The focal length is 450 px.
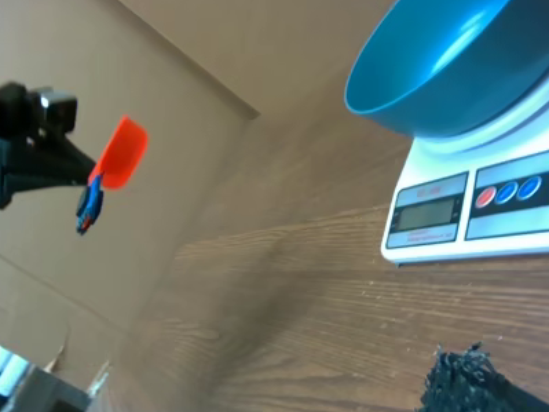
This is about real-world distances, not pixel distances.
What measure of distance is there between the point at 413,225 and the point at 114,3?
1.00m

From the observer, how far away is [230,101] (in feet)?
3.81

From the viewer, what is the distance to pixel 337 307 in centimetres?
40.5

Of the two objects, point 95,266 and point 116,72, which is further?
point 116,72

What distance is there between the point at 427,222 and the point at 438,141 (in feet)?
0.20

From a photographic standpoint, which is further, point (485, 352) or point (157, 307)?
point (157, 307)

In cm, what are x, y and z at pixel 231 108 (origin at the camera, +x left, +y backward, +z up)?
(11.3, -115.9, 25.3)

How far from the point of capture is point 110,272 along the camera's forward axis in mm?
932

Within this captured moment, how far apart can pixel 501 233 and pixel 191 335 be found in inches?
18.34

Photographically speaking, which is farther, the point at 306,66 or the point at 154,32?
the point at 154,32

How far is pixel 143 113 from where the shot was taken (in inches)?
41.40

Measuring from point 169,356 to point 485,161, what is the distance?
521 mm

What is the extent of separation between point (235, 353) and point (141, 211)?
1.889ft

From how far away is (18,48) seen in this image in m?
0.94

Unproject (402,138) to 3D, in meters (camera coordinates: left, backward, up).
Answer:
(-0.131, -0.486, 0.070)

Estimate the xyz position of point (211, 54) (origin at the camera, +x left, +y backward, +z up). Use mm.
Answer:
(142, -987, 336)

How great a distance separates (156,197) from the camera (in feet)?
3.35

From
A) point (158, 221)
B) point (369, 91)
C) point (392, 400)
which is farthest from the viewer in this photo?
point (158, 221)

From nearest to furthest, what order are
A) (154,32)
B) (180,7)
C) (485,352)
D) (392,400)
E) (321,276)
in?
(485,352) → (392,400) → (321,276) → (180,7) → (154,32)

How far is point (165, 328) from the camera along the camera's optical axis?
750 mm

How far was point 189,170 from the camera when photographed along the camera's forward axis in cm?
107.9

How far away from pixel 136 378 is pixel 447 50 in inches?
25.91

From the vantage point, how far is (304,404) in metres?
0.36
